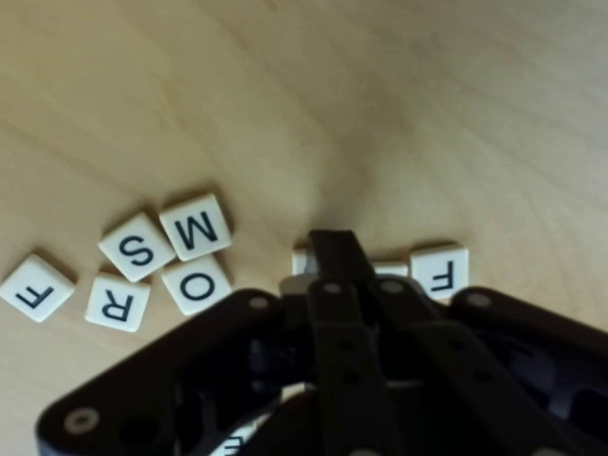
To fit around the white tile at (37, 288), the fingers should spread 1.8 centimeters.
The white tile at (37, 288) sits 17.1 centimeters from the camera.
